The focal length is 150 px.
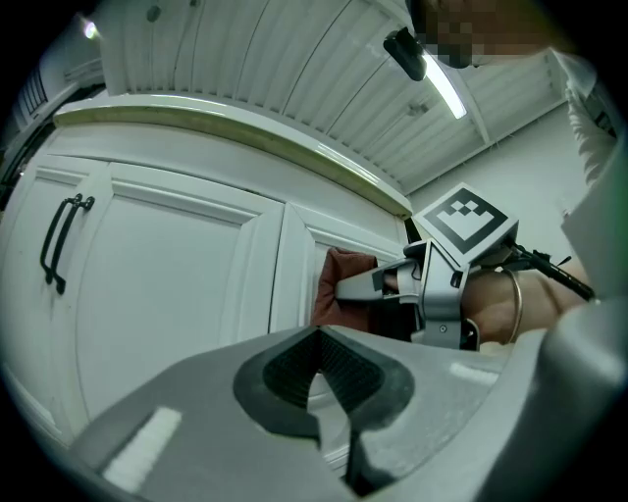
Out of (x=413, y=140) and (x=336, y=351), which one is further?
(x=413, y=140)

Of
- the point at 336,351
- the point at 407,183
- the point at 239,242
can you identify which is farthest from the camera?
the point at 407,183

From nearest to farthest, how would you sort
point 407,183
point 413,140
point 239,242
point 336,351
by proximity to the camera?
point 336,351 → point 239,242 → point 413,140 → point 407,183

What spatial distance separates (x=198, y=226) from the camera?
0.150 m

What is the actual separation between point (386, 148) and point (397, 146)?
0.193m

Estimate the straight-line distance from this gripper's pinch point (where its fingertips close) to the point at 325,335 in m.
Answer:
0.015

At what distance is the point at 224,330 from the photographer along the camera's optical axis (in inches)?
5.26

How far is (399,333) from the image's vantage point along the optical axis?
134mm

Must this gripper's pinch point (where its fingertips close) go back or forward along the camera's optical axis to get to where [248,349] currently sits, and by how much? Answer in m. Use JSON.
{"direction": "back", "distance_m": 0.041}

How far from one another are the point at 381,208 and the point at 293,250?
10.80 inches

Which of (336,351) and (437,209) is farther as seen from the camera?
(437,209)

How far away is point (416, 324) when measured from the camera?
0.124 metres

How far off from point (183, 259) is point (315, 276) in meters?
0.167

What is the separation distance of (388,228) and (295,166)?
0.254 m

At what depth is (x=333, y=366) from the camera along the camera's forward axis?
8.7 cm

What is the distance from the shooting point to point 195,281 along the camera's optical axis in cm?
13.5

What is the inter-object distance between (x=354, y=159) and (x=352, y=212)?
239.5 centimetres

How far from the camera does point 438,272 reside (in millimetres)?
87

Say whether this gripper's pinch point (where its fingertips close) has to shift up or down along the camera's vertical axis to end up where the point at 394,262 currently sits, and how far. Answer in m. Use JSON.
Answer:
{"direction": "up", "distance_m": 0.043}

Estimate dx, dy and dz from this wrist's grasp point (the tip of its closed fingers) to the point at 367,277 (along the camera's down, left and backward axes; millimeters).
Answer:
(-26, -47, -36)

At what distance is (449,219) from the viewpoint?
0.095 meters

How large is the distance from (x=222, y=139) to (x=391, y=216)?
0.410 m

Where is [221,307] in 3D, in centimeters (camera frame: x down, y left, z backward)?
(6.1, 10.1, -14.1)

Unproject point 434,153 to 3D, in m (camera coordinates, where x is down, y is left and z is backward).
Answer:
(-1.648, -2.016, -1.802)

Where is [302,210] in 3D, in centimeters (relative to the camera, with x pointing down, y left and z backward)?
(-6.2, 1.7, -21.7)

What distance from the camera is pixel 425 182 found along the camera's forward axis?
2.228m

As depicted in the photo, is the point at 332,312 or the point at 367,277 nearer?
the point at 367,277
